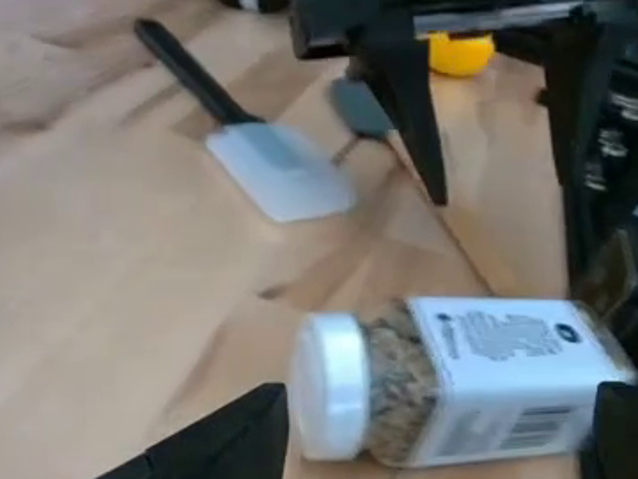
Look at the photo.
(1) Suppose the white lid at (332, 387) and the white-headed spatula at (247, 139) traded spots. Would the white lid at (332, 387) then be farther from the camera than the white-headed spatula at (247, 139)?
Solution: Yes.
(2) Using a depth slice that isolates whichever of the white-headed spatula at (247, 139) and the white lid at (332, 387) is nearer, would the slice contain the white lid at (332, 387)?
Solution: Yes.
